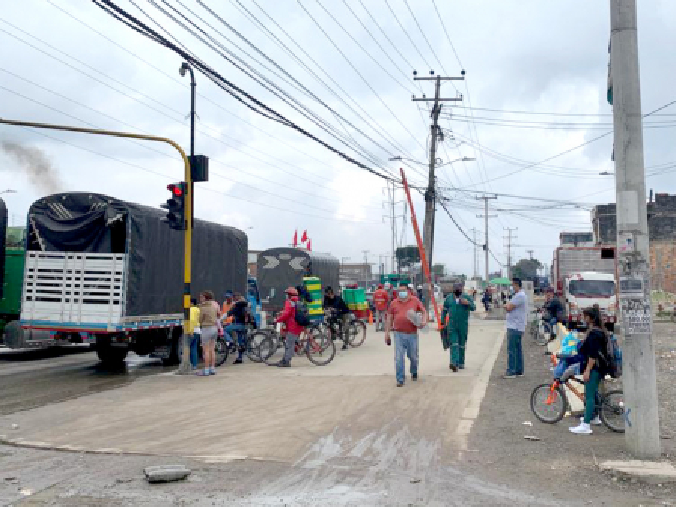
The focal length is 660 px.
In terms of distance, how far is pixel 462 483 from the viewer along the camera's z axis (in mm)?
5997

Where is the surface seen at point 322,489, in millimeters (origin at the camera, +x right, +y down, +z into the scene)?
(-130, 2096, 5900)

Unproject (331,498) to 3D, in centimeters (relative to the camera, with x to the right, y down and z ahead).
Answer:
(-5, 209, 565)

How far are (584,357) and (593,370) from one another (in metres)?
0.19

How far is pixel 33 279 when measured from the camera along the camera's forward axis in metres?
13.9

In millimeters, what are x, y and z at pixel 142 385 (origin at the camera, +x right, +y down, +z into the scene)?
(-3508, 2386, 12191)

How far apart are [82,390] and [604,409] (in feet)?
28.9

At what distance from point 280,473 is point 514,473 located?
2246 mm

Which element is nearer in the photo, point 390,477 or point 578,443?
point 390,477

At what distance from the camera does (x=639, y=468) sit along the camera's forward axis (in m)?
6.18

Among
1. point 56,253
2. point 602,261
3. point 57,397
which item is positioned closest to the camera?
point 57,397

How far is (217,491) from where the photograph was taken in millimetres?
5905

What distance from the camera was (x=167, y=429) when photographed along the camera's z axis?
8.43m

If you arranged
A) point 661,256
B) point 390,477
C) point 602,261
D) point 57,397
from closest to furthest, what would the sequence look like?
1. point 390,477
2. point 57,397
3. point 602,261
4. point 661,256

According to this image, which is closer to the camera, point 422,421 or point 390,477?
point 390,477

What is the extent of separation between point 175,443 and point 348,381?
15.4 ft

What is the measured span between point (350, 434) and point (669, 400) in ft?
18.0

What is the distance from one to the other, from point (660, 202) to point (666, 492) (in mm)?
66702

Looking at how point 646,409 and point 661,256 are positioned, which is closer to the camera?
point 646,409

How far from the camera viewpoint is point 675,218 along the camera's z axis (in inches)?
2449

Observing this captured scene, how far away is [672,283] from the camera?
199 feet

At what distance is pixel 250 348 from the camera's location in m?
15.7

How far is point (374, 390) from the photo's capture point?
10914 millimetres
